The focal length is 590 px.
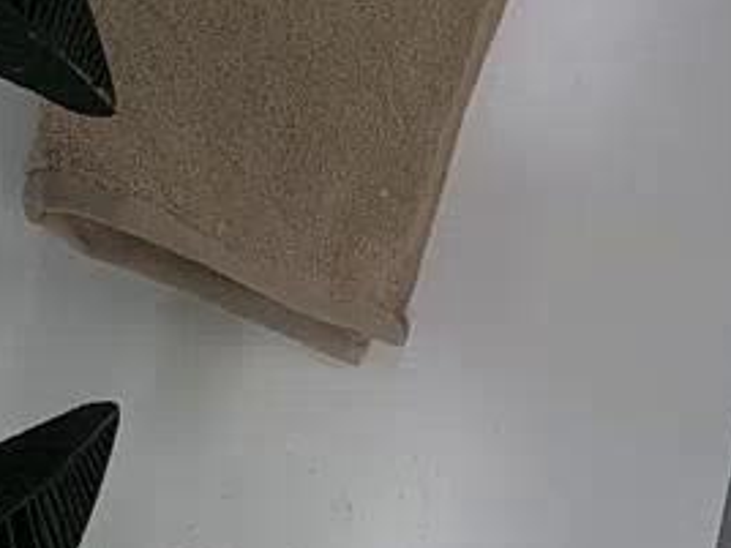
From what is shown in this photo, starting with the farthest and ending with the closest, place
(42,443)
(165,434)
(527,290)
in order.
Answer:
(527,290)
(165,434)
(42,443)

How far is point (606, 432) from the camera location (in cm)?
33.8

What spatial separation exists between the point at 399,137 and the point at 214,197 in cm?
9.1

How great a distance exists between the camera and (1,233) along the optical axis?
0.209 metres

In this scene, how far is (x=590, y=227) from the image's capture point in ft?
1.081

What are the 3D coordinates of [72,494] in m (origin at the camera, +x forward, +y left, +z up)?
(0.132, 0.066, -0.050)

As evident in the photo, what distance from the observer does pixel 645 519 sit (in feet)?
1.156

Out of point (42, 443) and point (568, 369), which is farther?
point (568, 369)

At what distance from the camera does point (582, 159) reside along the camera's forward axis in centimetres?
32.6

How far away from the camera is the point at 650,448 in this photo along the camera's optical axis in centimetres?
35.3

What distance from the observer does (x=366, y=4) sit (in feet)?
0.858

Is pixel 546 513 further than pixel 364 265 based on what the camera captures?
Yes

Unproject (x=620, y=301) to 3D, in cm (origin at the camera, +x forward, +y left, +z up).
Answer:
(34.1, -14.5, -1.5)

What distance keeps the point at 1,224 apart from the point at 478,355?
8.53 inches

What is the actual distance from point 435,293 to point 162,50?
16.1cm

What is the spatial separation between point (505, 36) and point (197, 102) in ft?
0.542

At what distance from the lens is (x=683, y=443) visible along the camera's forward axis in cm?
36.5
